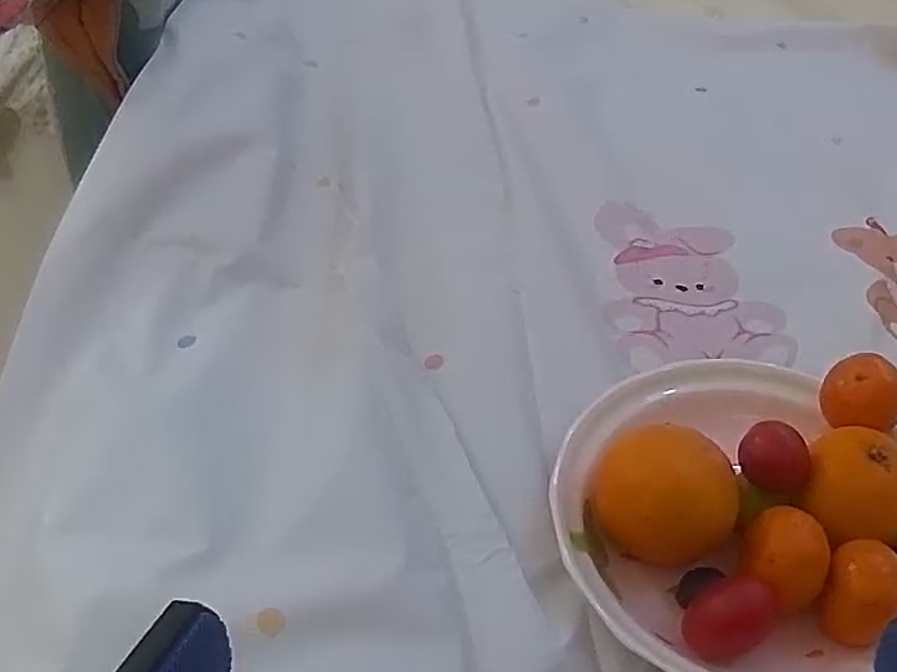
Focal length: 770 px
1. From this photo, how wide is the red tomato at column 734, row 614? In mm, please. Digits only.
39
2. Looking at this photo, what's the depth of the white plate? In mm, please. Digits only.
290
